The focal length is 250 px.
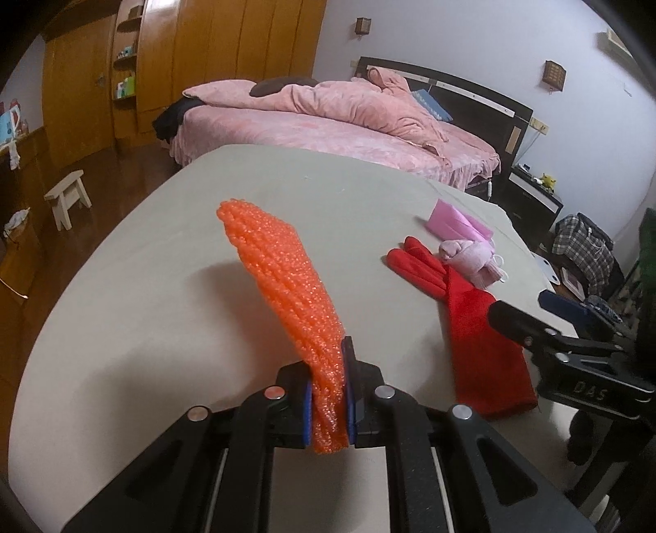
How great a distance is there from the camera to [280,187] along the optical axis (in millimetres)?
296

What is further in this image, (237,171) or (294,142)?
(294,142)

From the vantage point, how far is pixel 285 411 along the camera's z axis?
0.074 metres

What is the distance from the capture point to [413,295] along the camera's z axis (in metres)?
0.200

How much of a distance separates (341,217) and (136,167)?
2.247 meters

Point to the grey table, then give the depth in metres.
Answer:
(144, 287), 0.158 metres

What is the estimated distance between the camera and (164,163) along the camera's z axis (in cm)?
157.4

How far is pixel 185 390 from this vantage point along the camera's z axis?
117 millimetres

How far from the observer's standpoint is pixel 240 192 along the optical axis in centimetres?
27.4

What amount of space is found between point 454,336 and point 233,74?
327.4 centimetres

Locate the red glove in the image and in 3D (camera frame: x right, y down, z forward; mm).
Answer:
(472,320), at (114, 32, 174)

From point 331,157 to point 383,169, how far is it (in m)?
0.096

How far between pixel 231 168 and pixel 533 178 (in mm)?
2065

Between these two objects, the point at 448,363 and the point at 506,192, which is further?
the point at 506,192

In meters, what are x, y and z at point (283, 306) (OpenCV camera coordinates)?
(-0.018, 0.011, 0.098)

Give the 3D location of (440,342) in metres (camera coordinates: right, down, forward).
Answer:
(0.084, 0.047, 0.170)

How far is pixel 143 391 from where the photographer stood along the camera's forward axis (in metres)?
0.107

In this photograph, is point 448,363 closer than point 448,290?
Yes

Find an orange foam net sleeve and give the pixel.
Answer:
[283, 287]

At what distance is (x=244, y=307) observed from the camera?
165mm
